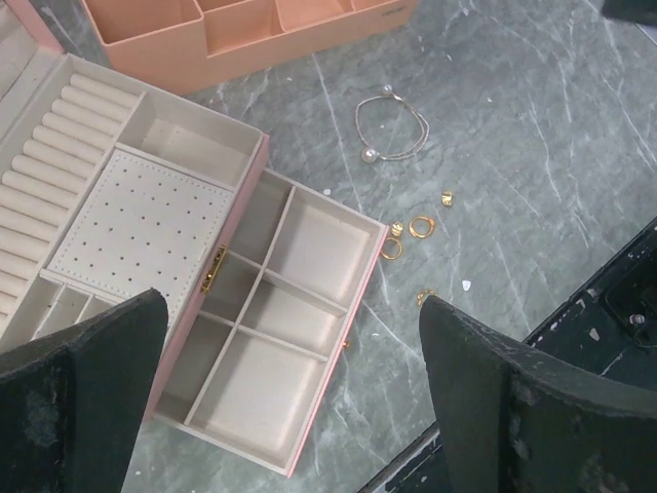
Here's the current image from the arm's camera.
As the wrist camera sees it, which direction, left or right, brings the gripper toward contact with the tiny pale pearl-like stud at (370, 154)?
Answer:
right
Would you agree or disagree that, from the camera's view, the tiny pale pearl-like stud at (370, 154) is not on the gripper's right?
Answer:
disagree
